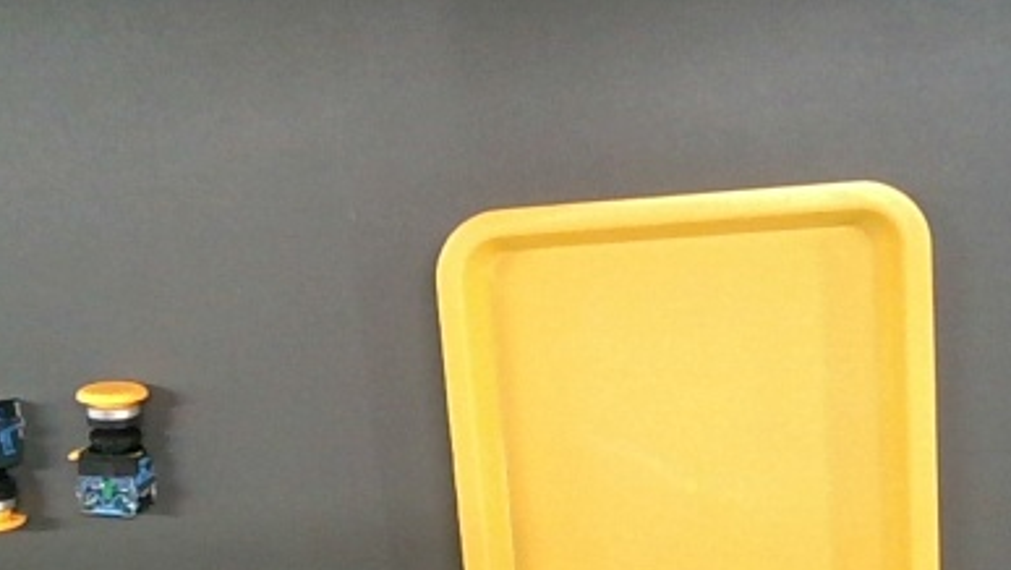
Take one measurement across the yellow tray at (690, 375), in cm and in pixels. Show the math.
True span ≈ 26.4 cm
Edges: (457, 500), (934, 468)
Span in the image = √((934 - 457)² + (500 - 468)²) = 478 px
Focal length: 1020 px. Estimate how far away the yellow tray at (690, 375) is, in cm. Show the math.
Depth = focal length × true span / span in the image = 1020 × 26.4 / 478 = 56.3 cm
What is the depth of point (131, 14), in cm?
57.6
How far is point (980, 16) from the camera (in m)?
0.54
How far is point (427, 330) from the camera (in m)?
0.59
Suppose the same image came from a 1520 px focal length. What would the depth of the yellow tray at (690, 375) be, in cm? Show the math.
Depth = focal length × true span / span in the image = 1520 × 26.4 / 478 = 83.9 cm
